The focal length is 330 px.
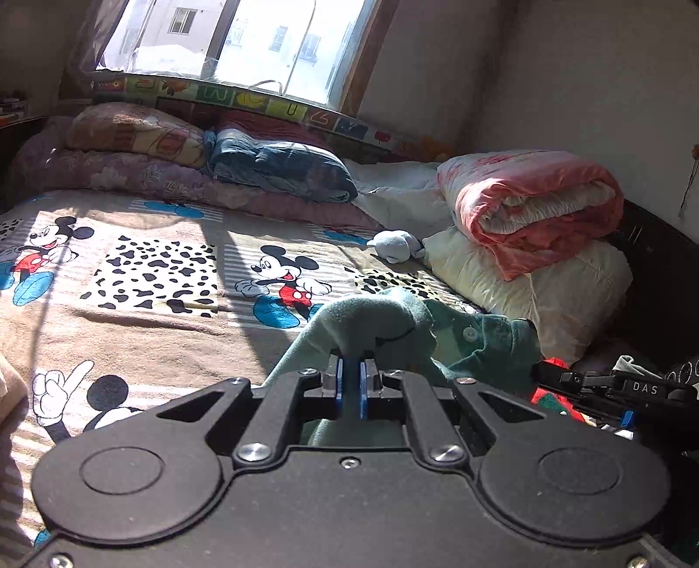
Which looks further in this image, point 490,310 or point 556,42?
point 556,42

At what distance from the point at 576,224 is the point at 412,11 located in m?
1.361

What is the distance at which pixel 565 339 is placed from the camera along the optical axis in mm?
689

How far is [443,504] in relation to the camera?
0.046 metres

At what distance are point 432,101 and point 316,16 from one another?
0.775 meters

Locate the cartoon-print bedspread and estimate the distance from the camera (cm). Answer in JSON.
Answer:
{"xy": [143, 314], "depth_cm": 44.8}

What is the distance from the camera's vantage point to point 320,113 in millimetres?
1368

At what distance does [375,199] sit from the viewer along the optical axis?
121.4 centimetres

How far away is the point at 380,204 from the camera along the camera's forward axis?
120.9cm

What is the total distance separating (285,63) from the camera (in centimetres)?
126.4

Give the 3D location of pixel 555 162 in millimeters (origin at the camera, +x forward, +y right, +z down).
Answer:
(784, 607, -354)

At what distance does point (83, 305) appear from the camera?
1.317 ft

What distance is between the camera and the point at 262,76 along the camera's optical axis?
126.7 cm

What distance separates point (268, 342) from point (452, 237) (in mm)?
739

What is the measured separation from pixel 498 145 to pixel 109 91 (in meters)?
1.912

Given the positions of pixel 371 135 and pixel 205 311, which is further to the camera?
pixel 371 135

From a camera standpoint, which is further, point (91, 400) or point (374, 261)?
point (374, 261)

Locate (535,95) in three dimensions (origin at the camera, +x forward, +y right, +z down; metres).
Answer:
(1.273, 0.944, -0.954)
